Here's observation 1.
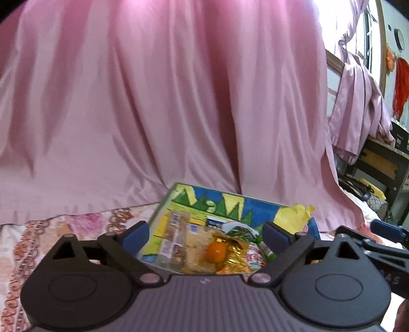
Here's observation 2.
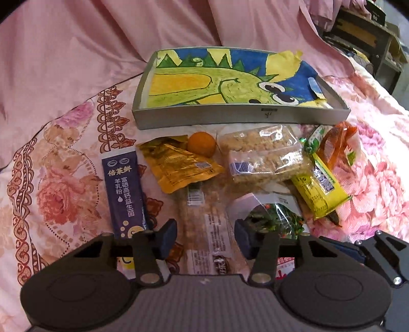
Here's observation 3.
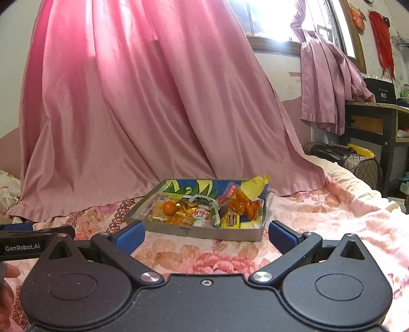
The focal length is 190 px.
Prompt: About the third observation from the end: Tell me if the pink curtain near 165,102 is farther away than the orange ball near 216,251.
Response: Yes

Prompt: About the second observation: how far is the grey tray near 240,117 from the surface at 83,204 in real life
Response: Approx. 22.5 centimetres

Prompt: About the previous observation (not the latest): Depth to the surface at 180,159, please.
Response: Approx. 18.8 centimetres

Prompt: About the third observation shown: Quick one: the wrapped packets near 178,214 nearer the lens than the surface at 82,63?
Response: Yes

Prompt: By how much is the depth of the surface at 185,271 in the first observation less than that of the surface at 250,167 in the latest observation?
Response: 41.1 centimetres

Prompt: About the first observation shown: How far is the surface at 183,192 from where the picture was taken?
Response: Approx. 46.3 centimetres

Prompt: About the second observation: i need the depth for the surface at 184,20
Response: Approx. 35.2 centimetres

